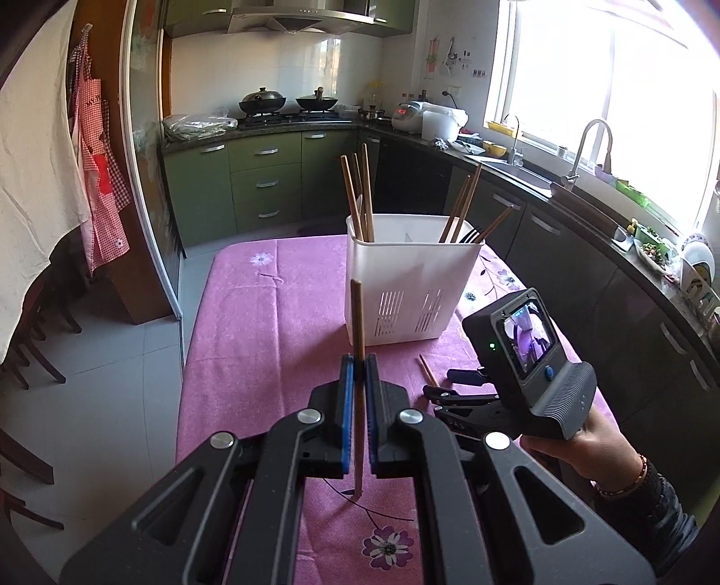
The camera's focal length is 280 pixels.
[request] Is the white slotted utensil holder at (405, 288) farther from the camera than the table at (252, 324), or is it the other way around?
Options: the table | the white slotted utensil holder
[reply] the table
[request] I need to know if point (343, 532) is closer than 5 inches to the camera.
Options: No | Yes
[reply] No
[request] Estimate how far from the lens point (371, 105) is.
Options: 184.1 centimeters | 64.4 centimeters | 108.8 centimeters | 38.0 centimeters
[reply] 184.1 centimeters
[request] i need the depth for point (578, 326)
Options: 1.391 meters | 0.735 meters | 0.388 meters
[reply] 0.735 meters
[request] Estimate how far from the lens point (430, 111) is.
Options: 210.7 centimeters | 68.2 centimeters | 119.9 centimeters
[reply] 119.9 centimeters
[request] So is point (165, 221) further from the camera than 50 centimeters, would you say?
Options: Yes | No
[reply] Yes
